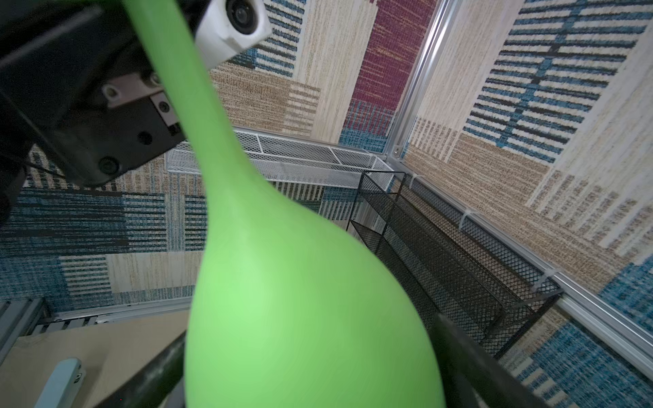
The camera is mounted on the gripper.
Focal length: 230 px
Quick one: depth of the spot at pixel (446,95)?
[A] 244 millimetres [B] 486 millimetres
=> [B]
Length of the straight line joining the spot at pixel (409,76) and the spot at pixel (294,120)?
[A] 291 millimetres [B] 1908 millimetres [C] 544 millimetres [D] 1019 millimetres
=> [A]
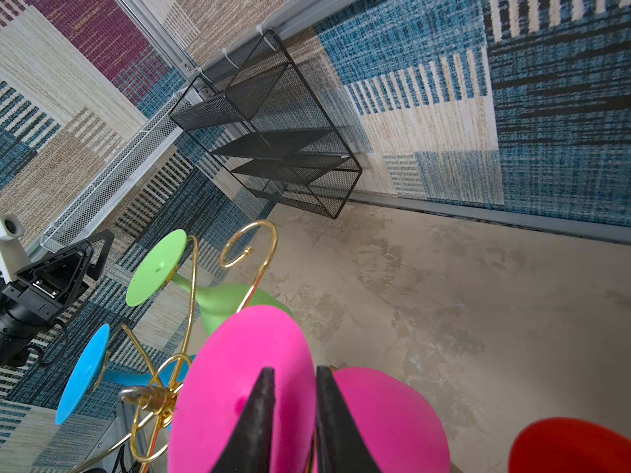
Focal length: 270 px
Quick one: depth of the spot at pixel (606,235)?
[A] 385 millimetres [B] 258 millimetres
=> [A]
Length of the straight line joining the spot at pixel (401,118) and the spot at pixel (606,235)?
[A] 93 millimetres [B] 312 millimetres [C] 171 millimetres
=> [B]
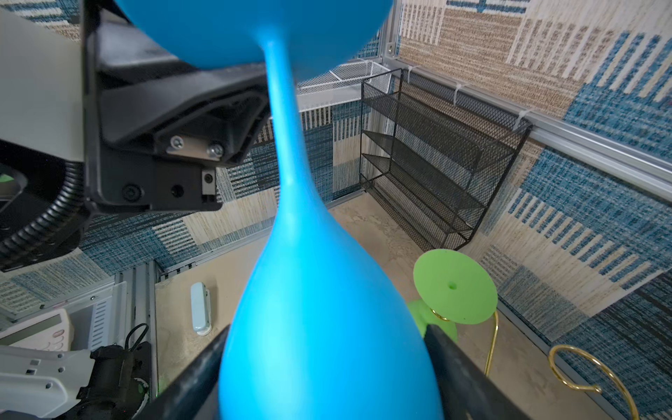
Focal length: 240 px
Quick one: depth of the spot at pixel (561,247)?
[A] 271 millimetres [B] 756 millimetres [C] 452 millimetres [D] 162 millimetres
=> [C]
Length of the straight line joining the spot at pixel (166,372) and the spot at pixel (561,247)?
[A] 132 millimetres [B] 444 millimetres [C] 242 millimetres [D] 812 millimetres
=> [D]
